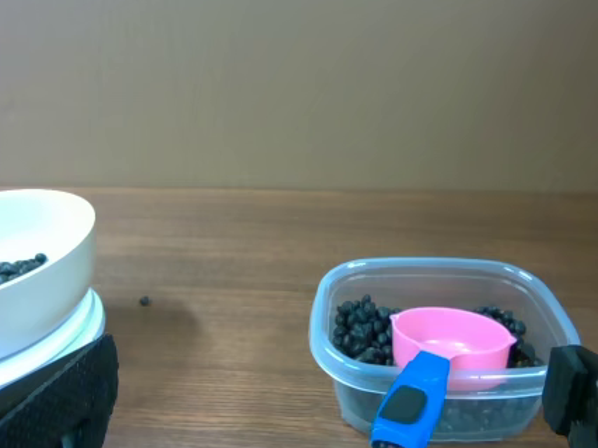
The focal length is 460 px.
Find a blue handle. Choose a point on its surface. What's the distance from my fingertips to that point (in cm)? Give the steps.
Where the fingertips would meet: at (337, 366), depth ≈ 9.5 cm
Blue handle: at (409, 410), depth ≈ 19.4 cm
Ahead = object depth - fingertip depth = 19.4 - 9.5 = 9.9 cm
Right of the fingertips ≈ 3.1 cm
Down from the fingertips ≈ 5.6 cm
Distance = √(ahead² + right² + down²) = √(9.9² + 3.1² + 5.6²) = 11.8 cm
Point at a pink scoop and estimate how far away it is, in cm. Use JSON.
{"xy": [457, 333], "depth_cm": 31.0}
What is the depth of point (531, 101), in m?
0.59
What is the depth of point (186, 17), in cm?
55.2
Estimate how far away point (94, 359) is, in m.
0.09
